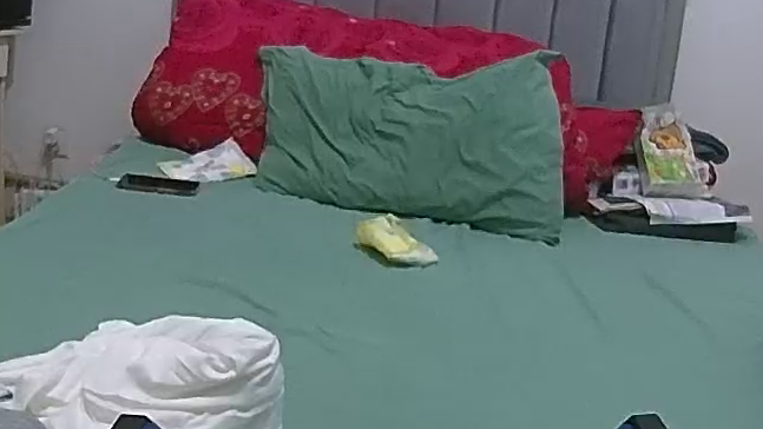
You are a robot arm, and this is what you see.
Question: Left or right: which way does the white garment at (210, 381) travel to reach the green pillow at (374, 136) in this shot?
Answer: Right

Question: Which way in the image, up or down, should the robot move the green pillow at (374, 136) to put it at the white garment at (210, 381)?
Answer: Down

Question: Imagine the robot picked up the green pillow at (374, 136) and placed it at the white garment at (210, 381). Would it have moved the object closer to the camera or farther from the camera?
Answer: Closer

